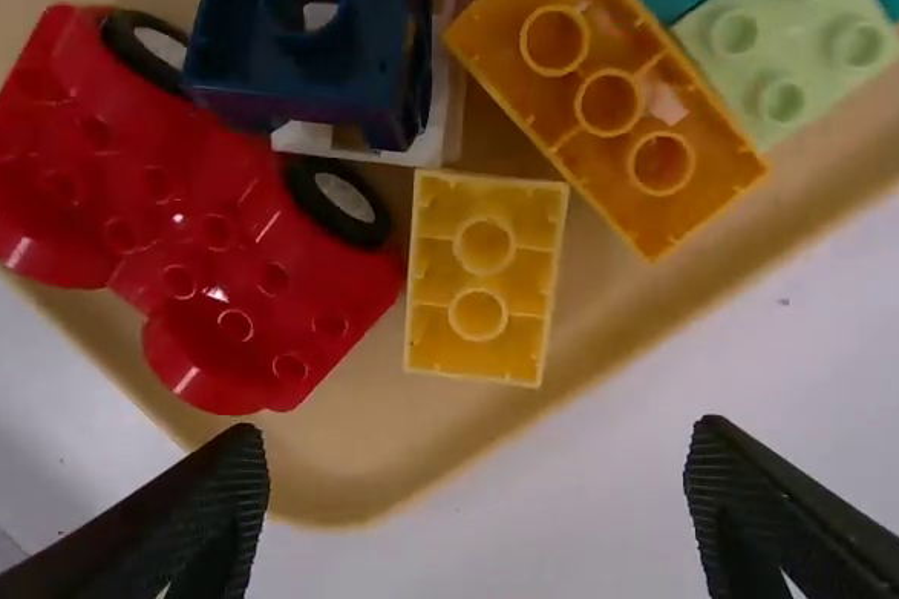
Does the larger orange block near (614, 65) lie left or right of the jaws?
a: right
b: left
a
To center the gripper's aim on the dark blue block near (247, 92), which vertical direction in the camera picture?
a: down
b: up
b
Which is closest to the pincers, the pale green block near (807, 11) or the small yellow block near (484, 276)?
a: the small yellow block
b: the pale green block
a
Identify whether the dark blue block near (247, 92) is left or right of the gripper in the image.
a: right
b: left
b
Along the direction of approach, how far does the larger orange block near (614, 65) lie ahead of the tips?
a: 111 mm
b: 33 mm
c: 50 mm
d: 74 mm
c
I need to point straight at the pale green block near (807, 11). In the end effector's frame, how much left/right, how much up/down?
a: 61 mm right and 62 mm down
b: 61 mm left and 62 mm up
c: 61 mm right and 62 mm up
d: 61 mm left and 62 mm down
c
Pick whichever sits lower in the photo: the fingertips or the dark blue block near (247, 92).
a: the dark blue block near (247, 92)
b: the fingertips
b
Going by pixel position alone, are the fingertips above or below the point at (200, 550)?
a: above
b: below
a
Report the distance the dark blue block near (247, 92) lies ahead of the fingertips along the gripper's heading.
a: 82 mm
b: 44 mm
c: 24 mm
c
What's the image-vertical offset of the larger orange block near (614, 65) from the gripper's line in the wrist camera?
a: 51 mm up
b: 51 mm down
a
